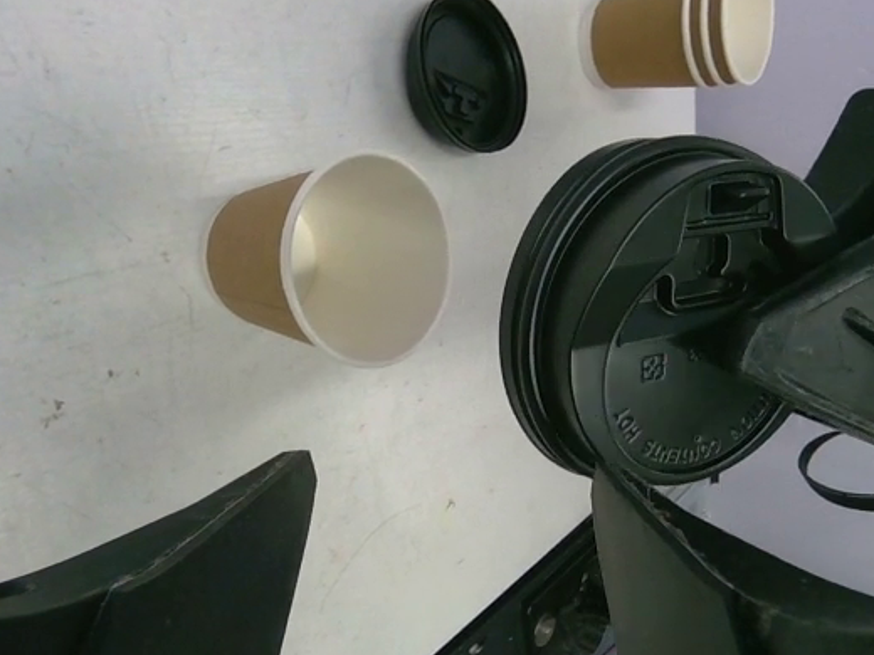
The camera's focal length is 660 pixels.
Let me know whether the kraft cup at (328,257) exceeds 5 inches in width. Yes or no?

no

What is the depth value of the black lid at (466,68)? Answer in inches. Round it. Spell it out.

sixteen inches

